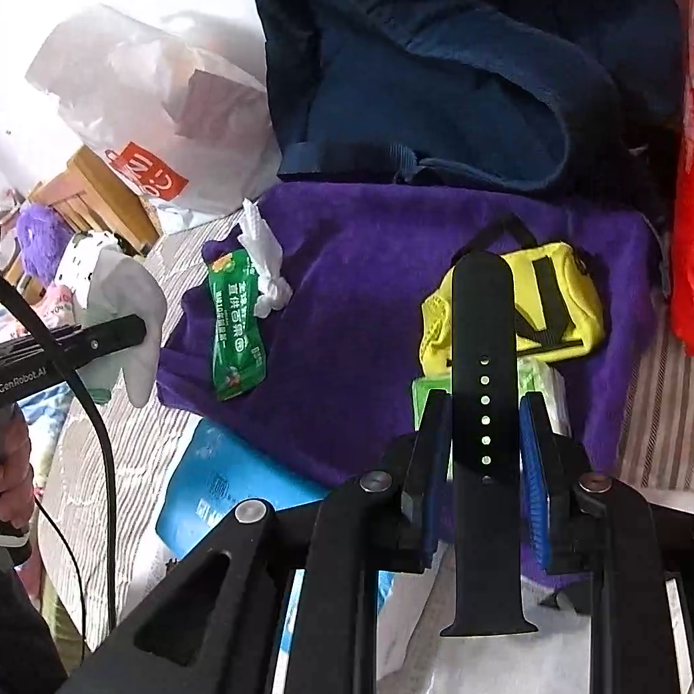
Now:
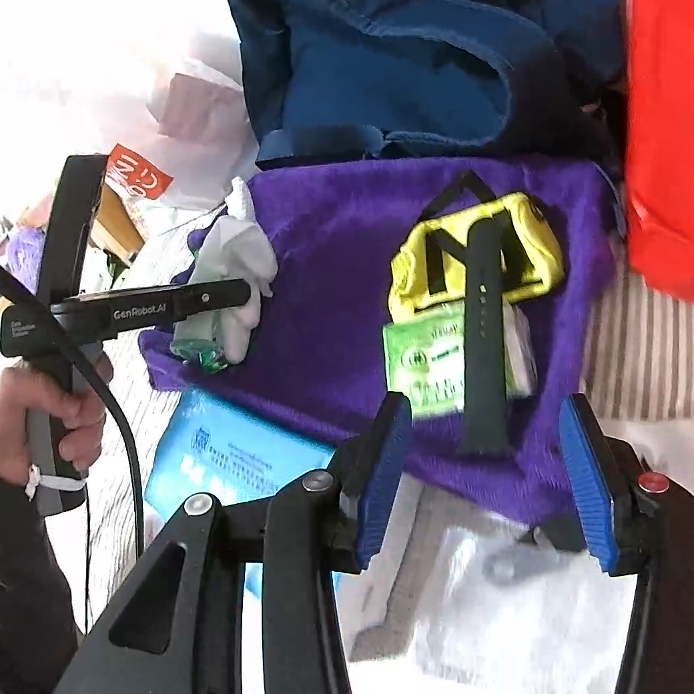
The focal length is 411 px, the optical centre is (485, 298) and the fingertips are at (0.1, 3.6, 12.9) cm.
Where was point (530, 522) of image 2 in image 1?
[554, 587]
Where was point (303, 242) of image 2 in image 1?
[326, 266]
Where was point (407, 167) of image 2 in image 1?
[442, 196]
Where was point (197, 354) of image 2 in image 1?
[209, 376]
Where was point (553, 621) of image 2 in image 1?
[568, 676]
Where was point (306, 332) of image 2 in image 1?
[326, 370]
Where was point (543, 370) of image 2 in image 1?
[578, 434]
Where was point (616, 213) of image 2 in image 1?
[661, 272]
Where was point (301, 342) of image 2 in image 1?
[320, 381]
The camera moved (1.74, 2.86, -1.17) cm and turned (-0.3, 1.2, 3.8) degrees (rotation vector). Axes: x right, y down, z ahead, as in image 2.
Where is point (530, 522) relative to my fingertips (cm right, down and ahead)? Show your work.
Same point in image 1: (554, 587)
Lens distortion: too large to triangulate
Estimated depth ≈ 17.3 cm
Right of the camera ≈ 2.1 cm
Down from the camera ≈ 10.6 cm
Offset = (right, down, depth) - fingertips = (2.1, 10.6, 17.3) - (0.1, 3.6, 12.9) = (2.0, 7.0, 4.4) cm
Would the fingertips close on that exact spot? no
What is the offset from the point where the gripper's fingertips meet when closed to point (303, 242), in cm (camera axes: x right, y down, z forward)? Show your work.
Same point in image 1: (326, 266)
Lens distortion: too large to triangulate
Estimated depth ≈ 32.1 cm
Right of the camera ≈ -15.4 cm
Down from the camera ≈ -4.7 cm
Offset = (right, down, depth) - fingertips = (-15.4, -4.7, 32.1) - (0.1, 3.6, 12.9) = (-15.5, -8.3, 19.2) cm
Would the fingertips close on that exact spot? no
